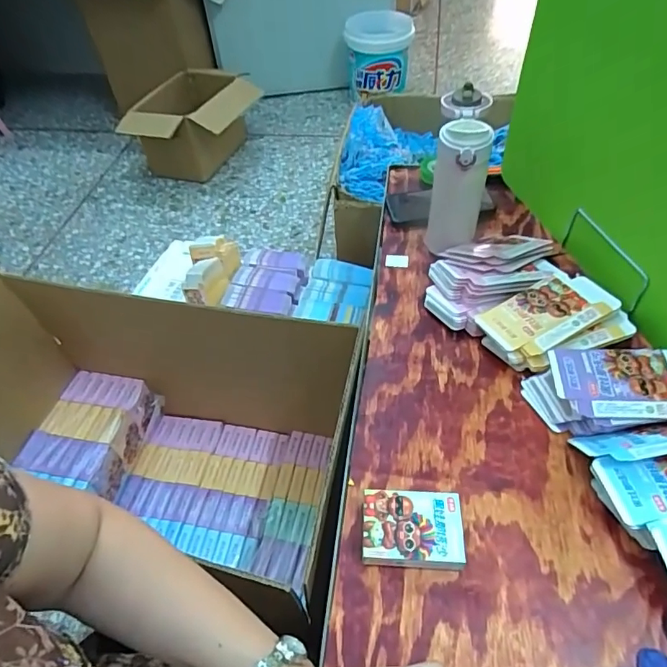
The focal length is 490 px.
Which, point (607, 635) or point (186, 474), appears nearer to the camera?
point (607, 635)

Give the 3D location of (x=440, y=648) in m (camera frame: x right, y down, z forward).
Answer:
(0.090, 0.266, 0.405)

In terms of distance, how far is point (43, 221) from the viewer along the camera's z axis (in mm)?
1941

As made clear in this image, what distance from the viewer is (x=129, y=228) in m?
1.88

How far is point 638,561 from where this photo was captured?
44.3 centimetres

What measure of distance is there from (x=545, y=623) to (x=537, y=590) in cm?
2.6

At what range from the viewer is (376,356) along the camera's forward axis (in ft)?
2.03

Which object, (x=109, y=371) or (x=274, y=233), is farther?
(x=274, y=233)

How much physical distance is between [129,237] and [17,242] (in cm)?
45.5

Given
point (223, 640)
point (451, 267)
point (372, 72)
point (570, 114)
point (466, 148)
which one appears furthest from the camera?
point (372, 72)

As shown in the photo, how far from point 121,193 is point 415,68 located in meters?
1.40

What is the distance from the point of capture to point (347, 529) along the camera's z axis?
47.9 centimetres

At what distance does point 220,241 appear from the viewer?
103.4 cm

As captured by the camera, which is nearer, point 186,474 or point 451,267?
point 451,267

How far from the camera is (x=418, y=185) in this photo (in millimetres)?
843

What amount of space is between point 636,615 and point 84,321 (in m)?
0.78

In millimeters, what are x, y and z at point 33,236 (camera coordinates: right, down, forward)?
(-1142, -368, 1883)

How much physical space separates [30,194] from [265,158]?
1.01 m

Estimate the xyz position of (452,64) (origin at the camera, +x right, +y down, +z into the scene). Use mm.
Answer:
(605, -1374, 2594)

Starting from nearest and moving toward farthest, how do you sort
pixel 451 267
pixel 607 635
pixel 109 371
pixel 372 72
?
pixel 607 635
pixel 451 267
pixel 109 371
pixel 372 72

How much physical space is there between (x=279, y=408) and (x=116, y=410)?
0.922ft

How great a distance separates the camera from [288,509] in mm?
818

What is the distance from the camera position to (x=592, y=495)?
1.601 feet
